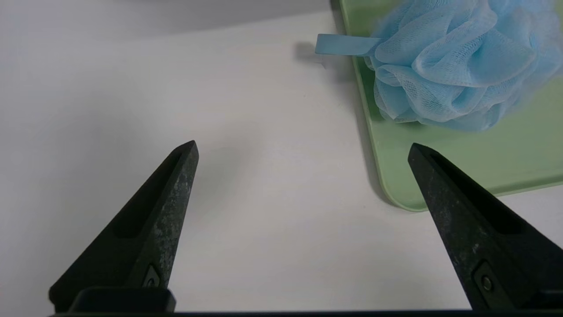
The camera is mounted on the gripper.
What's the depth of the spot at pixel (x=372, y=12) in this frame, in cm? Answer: 30.5 centimeters
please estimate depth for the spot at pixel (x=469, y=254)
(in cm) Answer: 8.4 centimeters
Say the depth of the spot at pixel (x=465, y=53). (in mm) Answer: 192 millimeters
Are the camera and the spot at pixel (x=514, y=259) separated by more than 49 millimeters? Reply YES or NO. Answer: YES
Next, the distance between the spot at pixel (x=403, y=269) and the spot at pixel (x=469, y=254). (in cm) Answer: 21.2 centimeters
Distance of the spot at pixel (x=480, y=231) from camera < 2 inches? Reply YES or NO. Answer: NO
